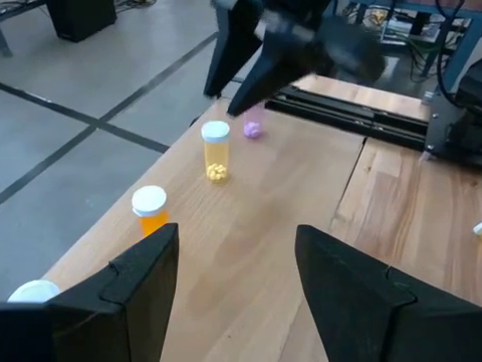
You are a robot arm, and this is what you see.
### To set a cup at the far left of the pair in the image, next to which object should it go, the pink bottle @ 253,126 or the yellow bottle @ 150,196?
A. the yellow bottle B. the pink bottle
A

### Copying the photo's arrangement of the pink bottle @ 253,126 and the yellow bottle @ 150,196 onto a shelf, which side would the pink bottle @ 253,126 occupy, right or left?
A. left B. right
B

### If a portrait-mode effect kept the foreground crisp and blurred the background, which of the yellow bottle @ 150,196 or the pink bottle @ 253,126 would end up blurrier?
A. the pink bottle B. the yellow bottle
A

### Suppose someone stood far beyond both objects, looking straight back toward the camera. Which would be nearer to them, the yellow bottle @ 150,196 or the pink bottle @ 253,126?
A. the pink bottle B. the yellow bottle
A

